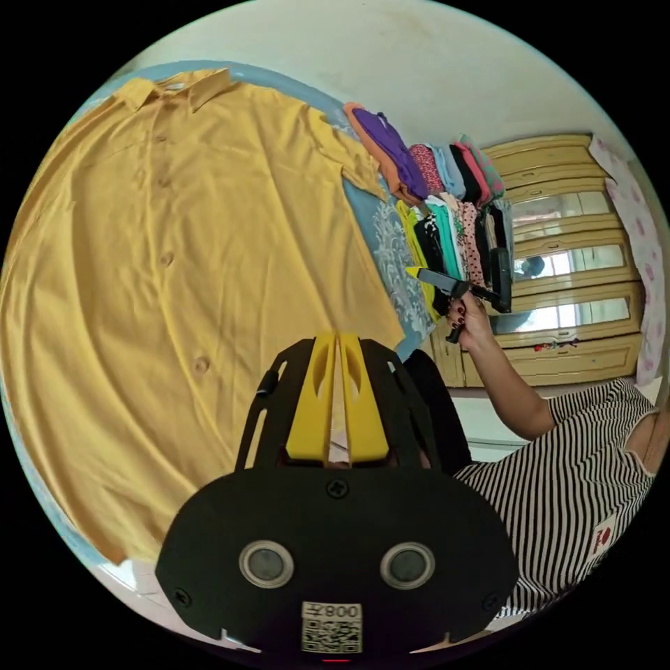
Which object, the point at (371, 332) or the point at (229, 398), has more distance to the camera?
the point at (371, 332)
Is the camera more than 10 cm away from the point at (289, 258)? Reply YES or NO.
YES
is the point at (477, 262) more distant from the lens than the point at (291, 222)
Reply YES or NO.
YES
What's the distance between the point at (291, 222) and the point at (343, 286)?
12.1 cm
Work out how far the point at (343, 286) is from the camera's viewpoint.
29.4 cm
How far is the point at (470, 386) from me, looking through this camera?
148.1 cm
